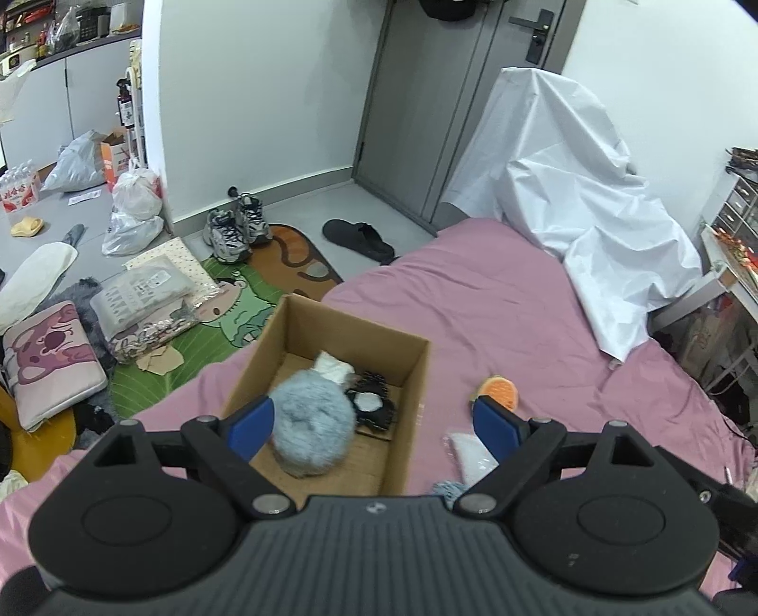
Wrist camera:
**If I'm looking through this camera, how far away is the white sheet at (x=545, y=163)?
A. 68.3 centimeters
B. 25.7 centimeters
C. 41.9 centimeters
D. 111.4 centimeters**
A.

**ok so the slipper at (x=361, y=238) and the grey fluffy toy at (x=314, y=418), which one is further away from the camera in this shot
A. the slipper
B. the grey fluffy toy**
A.

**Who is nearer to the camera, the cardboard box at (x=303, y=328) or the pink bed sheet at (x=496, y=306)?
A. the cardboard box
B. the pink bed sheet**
A.

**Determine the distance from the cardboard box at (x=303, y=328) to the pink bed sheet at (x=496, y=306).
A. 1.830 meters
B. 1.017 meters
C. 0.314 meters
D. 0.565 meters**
C.

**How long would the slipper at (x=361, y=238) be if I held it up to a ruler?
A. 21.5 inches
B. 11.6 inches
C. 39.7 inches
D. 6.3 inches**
B.

